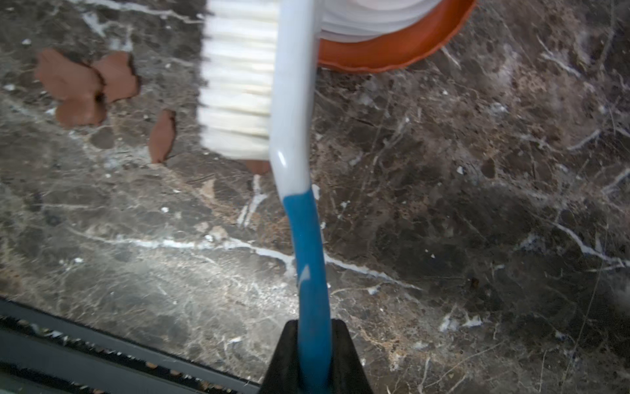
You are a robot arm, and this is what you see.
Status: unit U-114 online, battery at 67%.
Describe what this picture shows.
A gripper holds a blue and white brush above a dark veined surface with some flat brown pieces and an orange dish holding something white.
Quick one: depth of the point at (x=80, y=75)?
0.165 m
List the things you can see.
Brush, orange dish, white dishes, brown pieces, gripper fingers, stone surface
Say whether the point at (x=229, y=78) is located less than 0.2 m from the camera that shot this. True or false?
true
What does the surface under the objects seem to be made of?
It looks like dark brown marble or a similar veined stone.
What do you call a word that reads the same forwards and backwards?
A palindrome
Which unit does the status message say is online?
The unit that is online is U-114.
